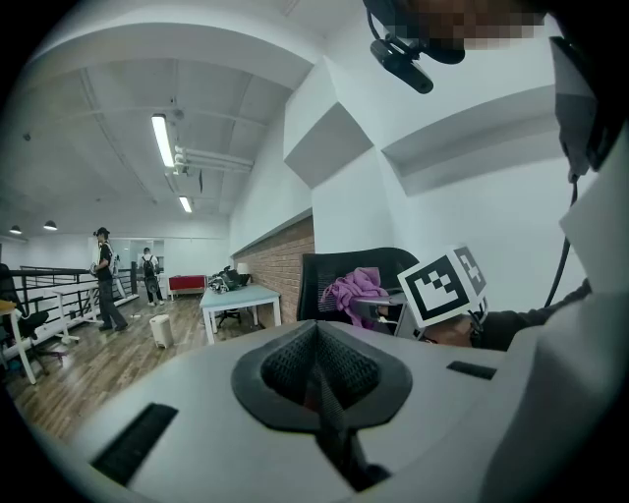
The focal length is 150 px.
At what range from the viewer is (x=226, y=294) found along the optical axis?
5.062 feet

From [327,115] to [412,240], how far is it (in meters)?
0.569

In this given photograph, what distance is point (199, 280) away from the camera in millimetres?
3935

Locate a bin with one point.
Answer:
(162,330)

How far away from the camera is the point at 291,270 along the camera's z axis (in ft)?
4.512

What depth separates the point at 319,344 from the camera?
3.74 inches

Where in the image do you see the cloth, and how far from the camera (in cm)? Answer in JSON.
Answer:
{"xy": [353, 288], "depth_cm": 25.7}

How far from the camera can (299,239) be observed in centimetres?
124.4

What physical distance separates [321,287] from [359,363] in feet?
0.632

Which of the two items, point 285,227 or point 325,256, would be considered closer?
point 325,256

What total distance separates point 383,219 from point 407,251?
5.20 inches

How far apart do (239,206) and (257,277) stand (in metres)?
1.729

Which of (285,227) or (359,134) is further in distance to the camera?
(285,227)

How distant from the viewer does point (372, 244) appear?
48.1cm

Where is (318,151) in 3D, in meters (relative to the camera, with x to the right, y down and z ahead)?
(0.018, -0.421, 0.568)

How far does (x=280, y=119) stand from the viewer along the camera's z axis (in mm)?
1361

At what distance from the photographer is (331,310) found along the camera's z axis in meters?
0.248

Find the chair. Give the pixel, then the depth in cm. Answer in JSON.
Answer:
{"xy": [319, 273], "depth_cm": 27.1}

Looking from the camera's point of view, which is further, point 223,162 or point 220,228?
point 220,228

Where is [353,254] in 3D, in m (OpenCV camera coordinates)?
(0.093, 0.013, 0.349)

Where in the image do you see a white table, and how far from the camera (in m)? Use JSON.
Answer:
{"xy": [236, 299], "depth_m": 1.328}
